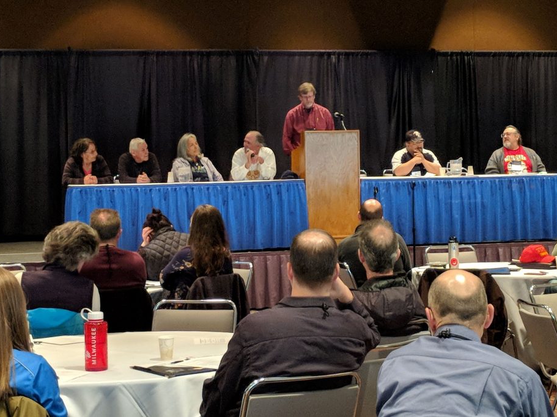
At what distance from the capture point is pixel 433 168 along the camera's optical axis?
8.47 m

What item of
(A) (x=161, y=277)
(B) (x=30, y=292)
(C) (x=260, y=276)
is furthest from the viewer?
(C) (x=260, y=276)

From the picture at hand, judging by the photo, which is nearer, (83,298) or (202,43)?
(83,298)

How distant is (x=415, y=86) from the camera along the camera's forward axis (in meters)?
11.6

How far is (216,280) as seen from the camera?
455cm

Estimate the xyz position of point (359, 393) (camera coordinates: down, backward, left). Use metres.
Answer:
(0.69, -2.91, -0.30)

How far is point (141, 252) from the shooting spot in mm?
5730

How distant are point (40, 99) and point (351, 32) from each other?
465cm

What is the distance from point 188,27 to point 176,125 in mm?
1499

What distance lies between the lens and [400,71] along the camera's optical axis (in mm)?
11587

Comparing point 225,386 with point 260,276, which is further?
point 260,276

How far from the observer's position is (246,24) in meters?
11.5

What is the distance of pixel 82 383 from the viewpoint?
2.73m

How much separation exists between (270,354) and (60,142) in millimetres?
8860

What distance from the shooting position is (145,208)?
299 inches

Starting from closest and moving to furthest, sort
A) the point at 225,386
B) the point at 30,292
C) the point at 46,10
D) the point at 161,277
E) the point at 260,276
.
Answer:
the point at 225,386 < the point at 30,292 < the point at 161,277 < the point at 260,276 < the point at 46,10

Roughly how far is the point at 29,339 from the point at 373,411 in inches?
57.0

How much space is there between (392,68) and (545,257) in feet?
20.1

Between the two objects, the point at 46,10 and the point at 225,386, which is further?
the point at 46,10

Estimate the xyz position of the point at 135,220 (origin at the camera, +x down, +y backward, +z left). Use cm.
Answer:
(11, -759, 139)

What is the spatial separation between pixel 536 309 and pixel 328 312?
7.43ft

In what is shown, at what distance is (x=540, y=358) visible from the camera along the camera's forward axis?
4.19 m

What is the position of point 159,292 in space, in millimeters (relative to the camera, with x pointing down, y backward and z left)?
(560, -5179, 791)
